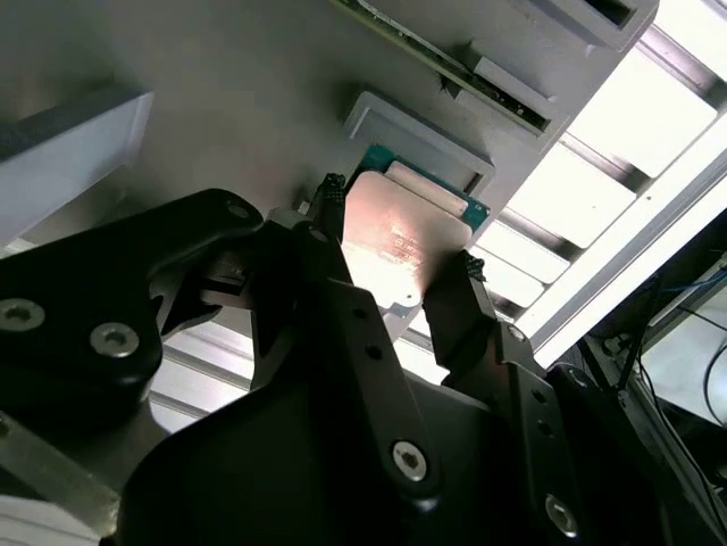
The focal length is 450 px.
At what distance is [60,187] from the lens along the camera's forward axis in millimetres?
136

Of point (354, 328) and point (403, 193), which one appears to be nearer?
point (354, 328)

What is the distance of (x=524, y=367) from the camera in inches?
4.15

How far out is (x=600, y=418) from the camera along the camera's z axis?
0.10 meters

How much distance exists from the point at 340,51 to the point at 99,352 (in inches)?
5.22

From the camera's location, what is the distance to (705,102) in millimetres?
169

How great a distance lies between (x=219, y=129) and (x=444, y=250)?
9.8 centimetres

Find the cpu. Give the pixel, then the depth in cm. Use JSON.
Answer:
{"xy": [403, 233], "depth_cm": 14.4}

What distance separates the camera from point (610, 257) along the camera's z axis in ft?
0.68

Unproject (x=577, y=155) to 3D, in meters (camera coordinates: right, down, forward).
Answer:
(0.088, -0.047, 0.182)

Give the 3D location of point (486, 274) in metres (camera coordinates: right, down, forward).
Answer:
(0.059, 0.002, 0.214)

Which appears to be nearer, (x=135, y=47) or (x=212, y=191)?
(x=212, y=191)

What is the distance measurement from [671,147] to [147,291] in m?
0.20

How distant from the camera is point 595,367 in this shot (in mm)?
1022

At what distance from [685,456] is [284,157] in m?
1.19

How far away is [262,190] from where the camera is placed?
7.36 inches

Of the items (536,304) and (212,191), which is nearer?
(212,191)

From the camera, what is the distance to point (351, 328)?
0.267 feet
